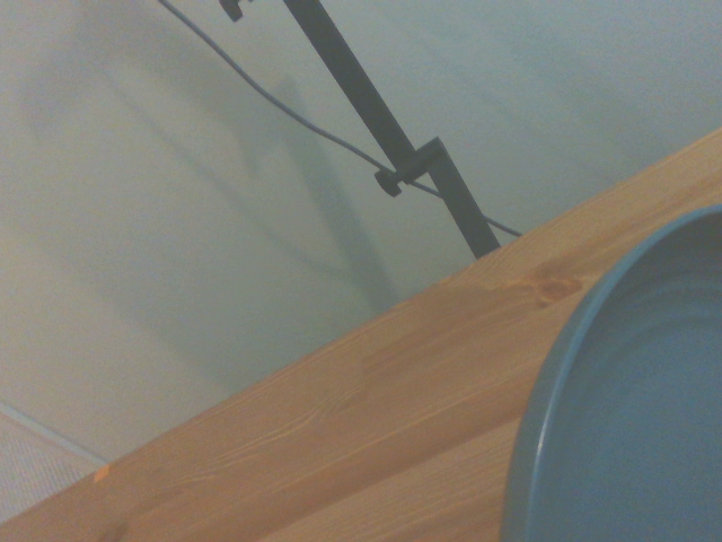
Estimate the camera's range to the wooden table at [372, 417]. I need it in centimeters. Round it. Spell it out. -> fifty-six centimetres
The spot at pixel [99, 245] is less than 60 centimetres from camera, true? Answer yes or no. -> no
Range to the spot at pixel [146, 420], in centimeters? Round it. Spell it out. -> one hundred fourteen centimetres
Looking from the camera, how much further away is the spot at pixel [155, 356] than the spot at pixel [461, 391], in centimeters? Round it. Spell it out. -> fifty-two centimetres
Who is nearer to the camera, the spot at pixel [542, 216] or the spot at pixel [468, 455]? -> the spot at pixel [468, 455]
What's the camera's distance to the spot at pixel [575, 42], in centimeters? Round it. Spell it out. -> seventy-eight centimetres
How far is it from the wooden table at [372, 417] over to the spot at pixel [468, 455], in centimeters? Round it. Spell it out. -> ten centimetres
